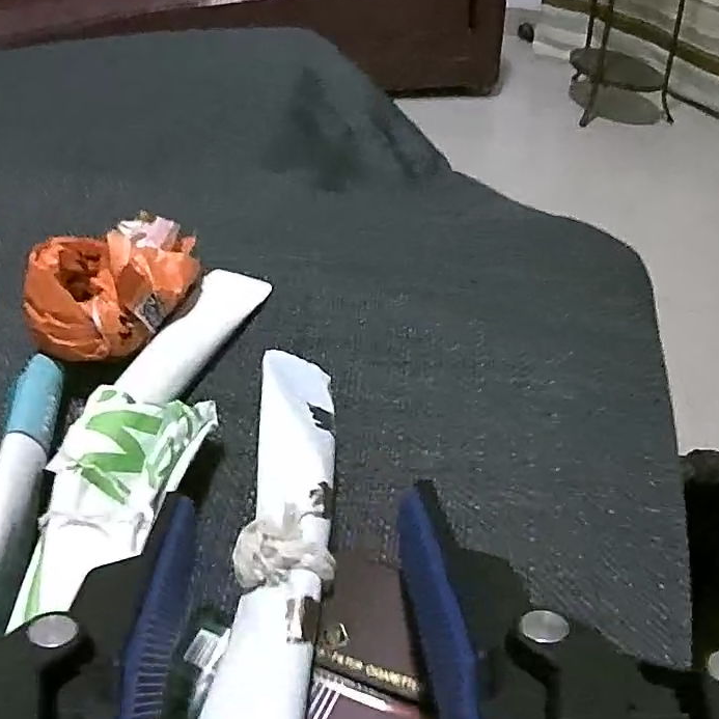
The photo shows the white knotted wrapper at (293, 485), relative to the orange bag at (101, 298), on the right.
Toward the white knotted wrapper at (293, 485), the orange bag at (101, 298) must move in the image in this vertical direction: down.
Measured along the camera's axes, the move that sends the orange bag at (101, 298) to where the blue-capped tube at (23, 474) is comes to 1 centimetre left, 5 centimetres down and 3 centimetres back.
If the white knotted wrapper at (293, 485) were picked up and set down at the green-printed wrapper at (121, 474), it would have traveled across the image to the left.
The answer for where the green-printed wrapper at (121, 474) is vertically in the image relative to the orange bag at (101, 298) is down.
